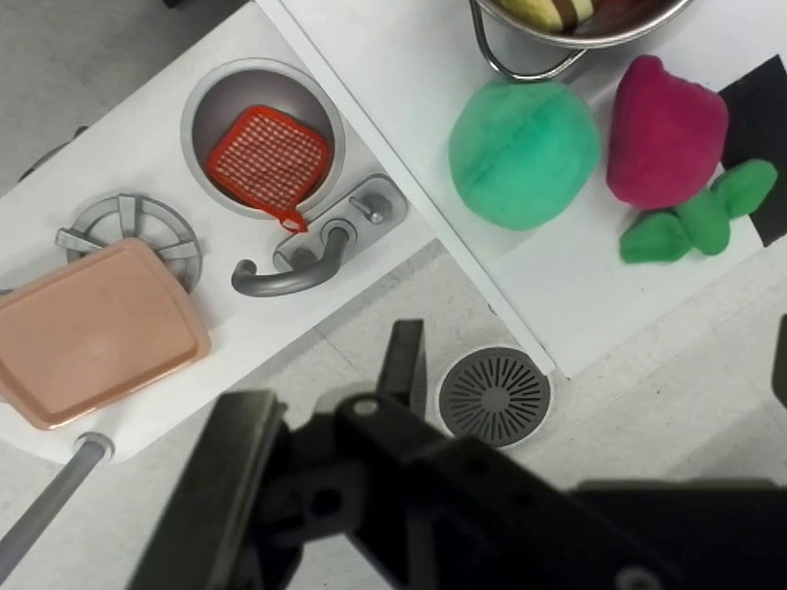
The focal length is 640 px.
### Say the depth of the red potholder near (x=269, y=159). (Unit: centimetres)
About 69.7 cm

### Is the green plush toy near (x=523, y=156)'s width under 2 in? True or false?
False

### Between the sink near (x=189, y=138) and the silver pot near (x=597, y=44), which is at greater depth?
The sink

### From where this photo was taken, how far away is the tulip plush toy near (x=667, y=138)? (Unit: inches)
About 11.2 in

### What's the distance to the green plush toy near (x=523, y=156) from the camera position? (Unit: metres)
About 0.264 m

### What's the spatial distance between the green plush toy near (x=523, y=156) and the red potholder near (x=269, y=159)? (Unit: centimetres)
About 50.6 cm

